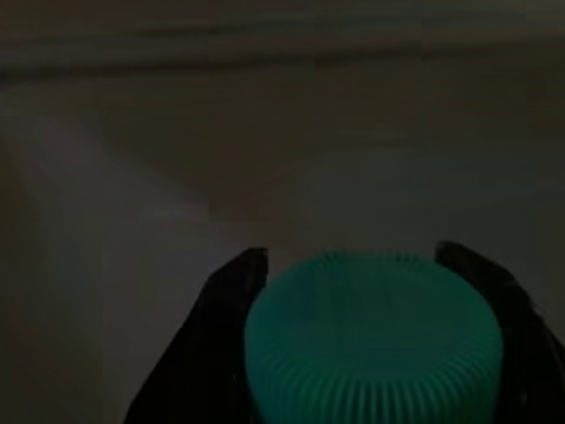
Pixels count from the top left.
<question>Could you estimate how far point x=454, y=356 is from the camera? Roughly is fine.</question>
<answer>3 inches</answer>
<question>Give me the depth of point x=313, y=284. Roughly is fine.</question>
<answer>3 inches</answer>
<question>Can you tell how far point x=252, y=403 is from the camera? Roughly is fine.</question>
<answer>3 inches</answer>
